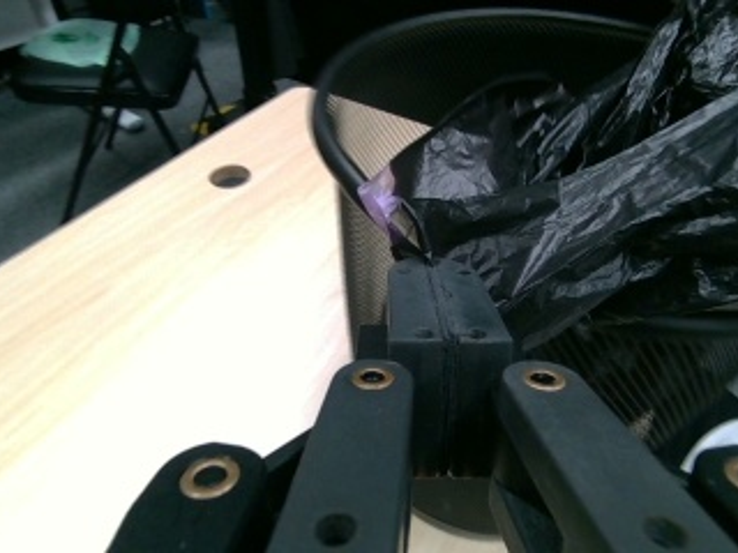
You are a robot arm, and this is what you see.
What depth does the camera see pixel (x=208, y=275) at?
0.513 m
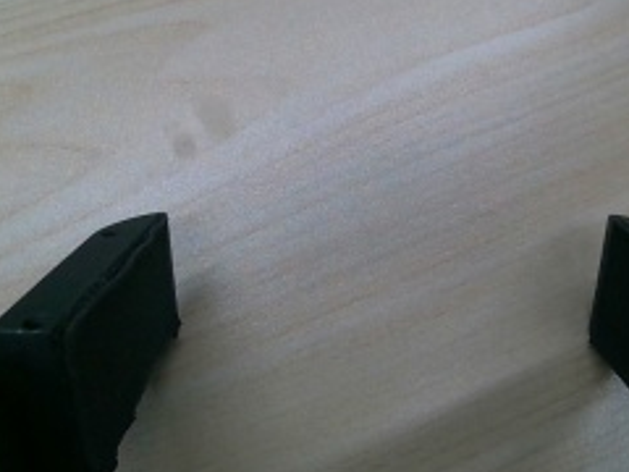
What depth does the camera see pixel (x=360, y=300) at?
0.117 m
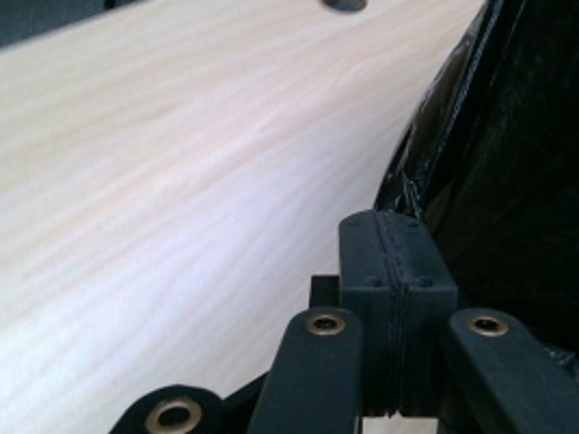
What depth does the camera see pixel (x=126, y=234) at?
0.302 m
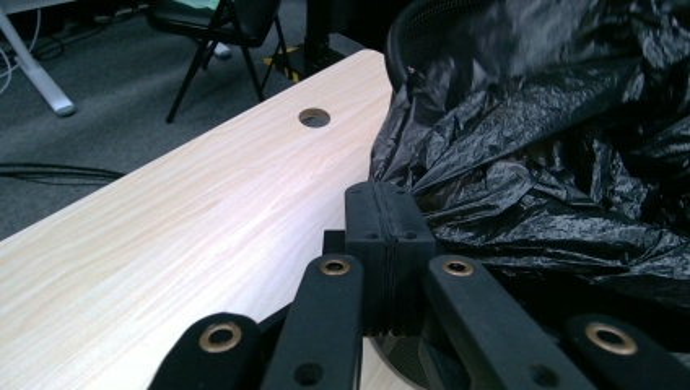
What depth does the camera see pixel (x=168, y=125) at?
1.482 m
